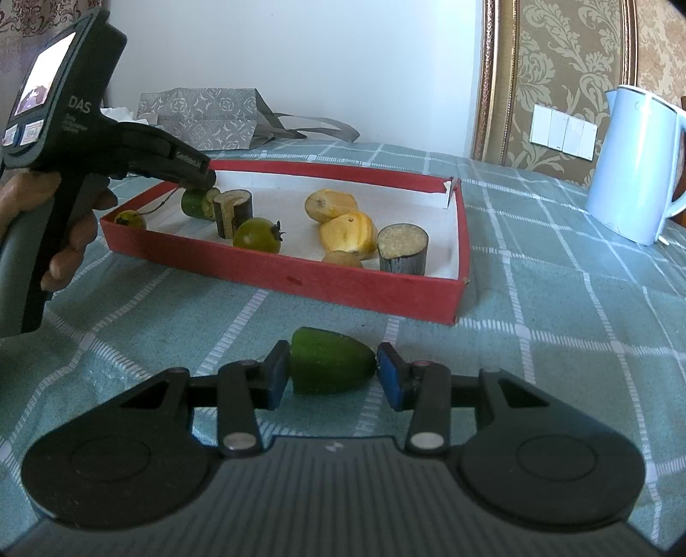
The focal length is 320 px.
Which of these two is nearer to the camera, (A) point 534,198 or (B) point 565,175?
(A) point 534,198

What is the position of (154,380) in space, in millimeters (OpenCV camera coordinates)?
(-50, 30, 76)

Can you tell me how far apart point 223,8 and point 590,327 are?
1.059 meters

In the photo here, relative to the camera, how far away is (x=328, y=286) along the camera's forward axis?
20.2cm

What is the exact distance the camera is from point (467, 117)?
67.0cm

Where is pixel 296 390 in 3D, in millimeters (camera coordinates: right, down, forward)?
(-16, 53, 136)

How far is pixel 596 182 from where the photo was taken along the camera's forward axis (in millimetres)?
374

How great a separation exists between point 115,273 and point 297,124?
511mm

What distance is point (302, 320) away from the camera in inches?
7.86

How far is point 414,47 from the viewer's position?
0.613 m

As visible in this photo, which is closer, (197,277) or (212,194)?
(197,277)

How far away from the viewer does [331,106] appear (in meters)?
0.751

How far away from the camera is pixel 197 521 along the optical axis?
0.112ft

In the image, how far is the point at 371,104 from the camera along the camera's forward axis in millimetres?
724

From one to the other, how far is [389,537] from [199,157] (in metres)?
0.228

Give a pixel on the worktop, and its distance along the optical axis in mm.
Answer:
(558, 309), 207 mm

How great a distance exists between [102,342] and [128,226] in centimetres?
10.8

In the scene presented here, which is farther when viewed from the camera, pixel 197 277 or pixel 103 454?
pixel 197 277
